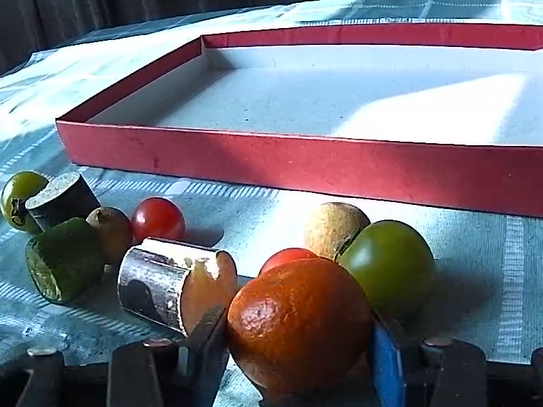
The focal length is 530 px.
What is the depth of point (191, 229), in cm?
25.5
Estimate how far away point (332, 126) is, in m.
0.322
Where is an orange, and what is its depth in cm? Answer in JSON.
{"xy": [300, 324], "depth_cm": 11.8}
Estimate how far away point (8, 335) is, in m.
0.192
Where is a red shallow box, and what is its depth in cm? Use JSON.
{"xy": [456, 115], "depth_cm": 31.0}
